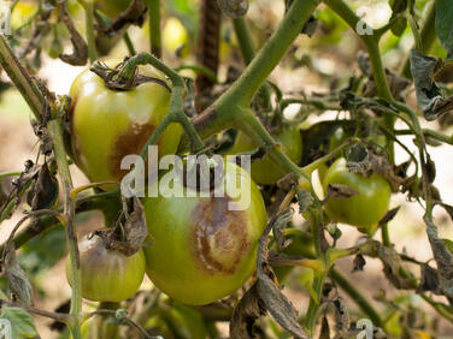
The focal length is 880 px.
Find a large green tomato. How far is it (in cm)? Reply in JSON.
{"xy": [204, 238], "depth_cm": 49.6}
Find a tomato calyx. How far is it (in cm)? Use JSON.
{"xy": [119, 81], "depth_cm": 51.1}
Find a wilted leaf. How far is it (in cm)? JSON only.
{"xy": [280, 299], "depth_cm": 48.4}
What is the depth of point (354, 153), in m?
0.559
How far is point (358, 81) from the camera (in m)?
0.642
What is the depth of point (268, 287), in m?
0.485
